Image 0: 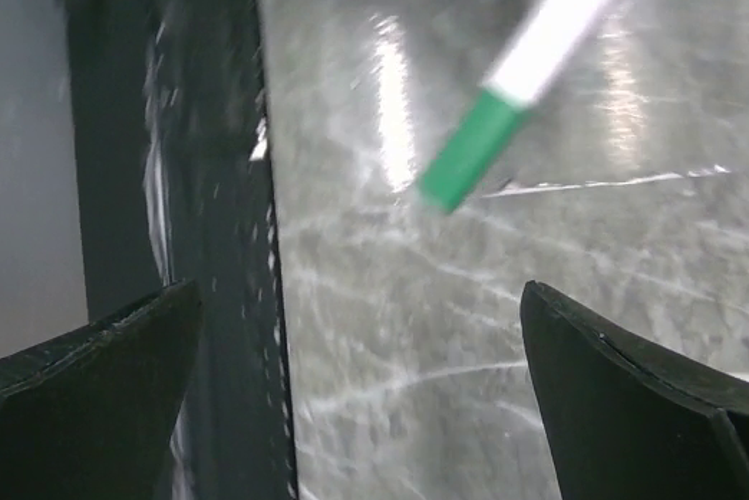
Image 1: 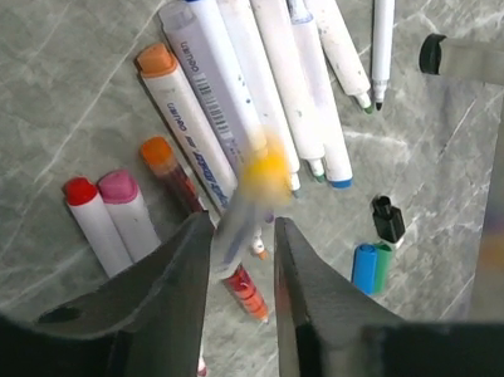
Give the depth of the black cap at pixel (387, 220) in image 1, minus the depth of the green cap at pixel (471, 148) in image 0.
6.4 inches
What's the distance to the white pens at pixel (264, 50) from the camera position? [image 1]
7.3 inches
